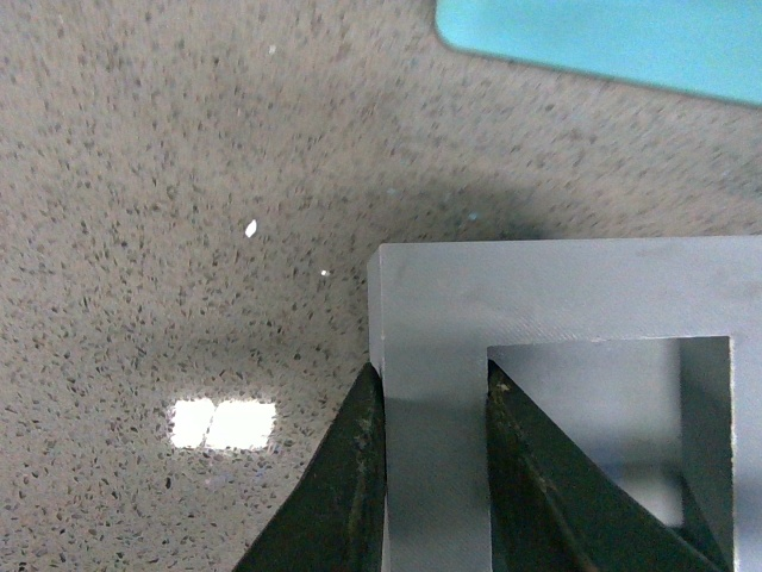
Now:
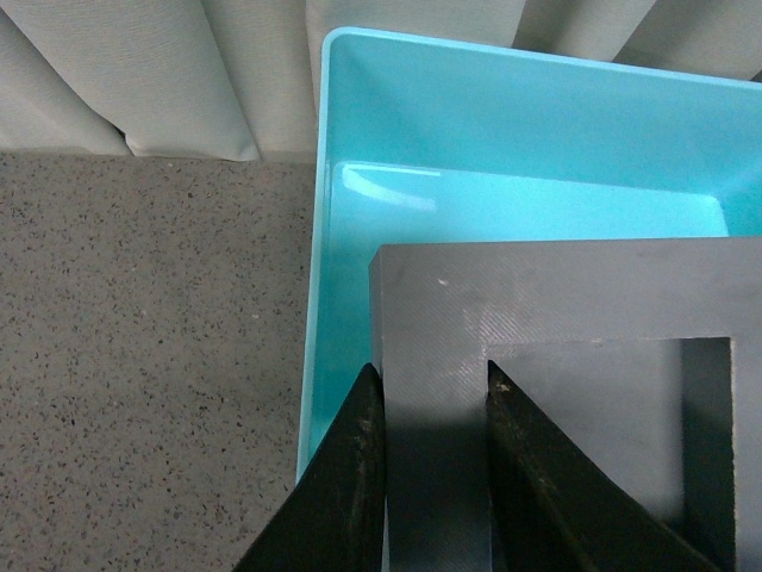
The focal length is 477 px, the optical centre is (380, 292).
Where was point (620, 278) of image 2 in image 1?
moved
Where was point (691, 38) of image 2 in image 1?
out of view
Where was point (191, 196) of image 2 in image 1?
out of view
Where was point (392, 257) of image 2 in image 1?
moved
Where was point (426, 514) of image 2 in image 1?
moved
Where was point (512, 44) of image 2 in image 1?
out of view
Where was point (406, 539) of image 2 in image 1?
moved
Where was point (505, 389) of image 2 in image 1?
on the gripper
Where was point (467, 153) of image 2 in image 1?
out of view
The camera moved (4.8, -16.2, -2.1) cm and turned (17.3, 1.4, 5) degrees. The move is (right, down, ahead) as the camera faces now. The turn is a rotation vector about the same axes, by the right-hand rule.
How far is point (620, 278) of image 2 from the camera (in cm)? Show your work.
Match in image 1: it moved, so can't triangulate
Estimated depth ≈ 9.2 cm
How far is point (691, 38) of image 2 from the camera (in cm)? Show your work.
Match in image 1: out of view, so can't triangulate
Estimated depth ≈ 26.1 cm
